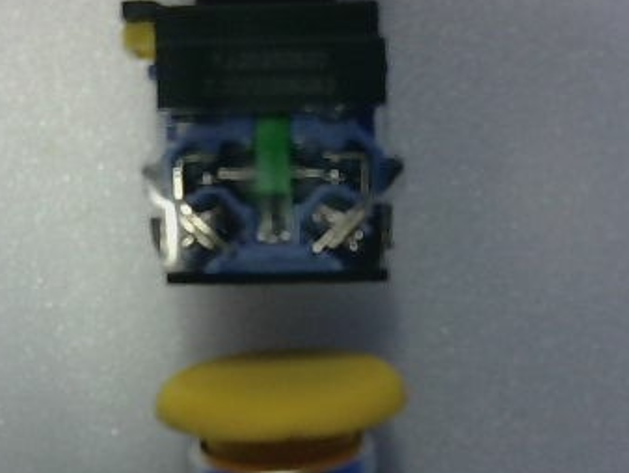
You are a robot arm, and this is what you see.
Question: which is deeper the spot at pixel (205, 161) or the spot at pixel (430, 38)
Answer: It's the spot at pixel (430, 38).

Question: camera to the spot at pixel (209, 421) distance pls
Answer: The camera is 12.6 centimeters from the spot at pixel (209, 421).

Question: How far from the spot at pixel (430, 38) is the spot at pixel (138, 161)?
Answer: Roughly 5.5 centimeters in a straight line.

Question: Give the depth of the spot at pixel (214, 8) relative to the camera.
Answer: About 12.0 centimeters from the camera.

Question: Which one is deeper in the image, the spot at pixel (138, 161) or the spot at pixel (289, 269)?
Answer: The spot at pixel (138, 161) is the farther one.

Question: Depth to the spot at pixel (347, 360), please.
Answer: Maybe 14.0 centimeters.

